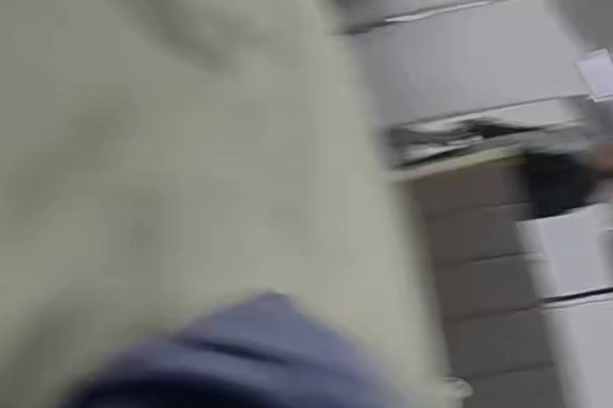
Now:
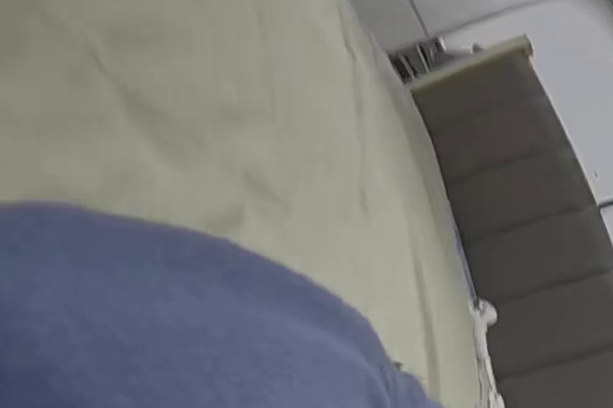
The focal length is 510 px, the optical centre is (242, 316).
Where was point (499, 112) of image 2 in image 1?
[479, 212]
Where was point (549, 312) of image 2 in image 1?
[503, 395]
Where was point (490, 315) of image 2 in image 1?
[466, 391]
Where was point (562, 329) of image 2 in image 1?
out of view
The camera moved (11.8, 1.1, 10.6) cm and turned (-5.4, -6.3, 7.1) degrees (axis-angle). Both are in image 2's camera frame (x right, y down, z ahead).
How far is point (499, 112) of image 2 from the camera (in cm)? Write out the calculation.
In image 1: (479, 212)
Lens distortion: too large to triangulate
Depth ≈ 110.9 cm
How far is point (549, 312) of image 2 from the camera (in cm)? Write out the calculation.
In image 1: (503, 395)
Lens distortion: too large to triangulate
Depth ≈ 96.8 cm
